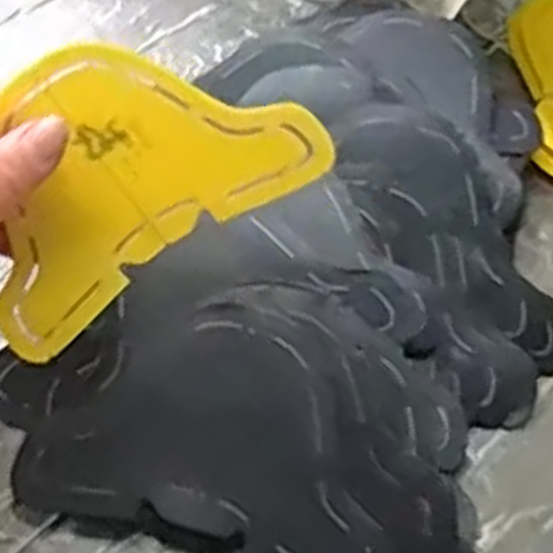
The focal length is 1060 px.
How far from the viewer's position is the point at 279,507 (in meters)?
0.386

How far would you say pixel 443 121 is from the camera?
458 mm

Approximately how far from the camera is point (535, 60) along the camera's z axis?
514mm

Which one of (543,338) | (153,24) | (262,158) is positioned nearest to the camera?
(262,158)

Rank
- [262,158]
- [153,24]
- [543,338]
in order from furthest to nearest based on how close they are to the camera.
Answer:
[153,24], [543,338], [262,158]

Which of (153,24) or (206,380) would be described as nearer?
(206,380)

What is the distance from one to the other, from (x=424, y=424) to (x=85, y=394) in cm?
12.6

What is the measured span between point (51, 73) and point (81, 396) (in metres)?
0.128

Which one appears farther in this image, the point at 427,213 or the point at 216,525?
the point at 427,213

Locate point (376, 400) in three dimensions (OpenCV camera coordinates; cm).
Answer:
(3.6, 4.4, 39.8)

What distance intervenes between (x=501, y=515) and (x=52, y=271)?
0.186m

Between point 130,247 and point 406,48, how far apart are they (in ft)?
0.604

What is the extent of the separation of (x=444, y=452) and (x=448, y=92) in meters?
0.161

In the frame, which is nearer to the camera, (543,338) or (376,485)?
(376,485)

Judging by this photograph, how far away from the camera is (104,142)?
1.189 feet

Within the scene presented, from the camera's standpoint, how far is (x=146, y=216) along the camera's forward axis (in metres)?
0.374

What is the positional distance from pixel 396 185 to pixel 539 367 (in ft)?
0.294

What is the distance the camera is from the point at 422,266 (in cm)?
43.4

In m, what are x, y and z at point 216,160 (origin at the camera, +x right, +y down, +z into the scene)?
(-0.021, -0.041, 0.368)

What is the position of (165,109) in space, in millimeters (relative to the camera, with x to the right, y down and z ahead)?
(-38, -57, 360)

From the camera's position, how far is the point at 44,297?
0.384 meters

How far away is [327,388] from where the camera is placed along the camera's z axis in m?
0.395

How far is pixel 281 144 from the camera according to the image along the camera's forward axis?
36.9 centimetres
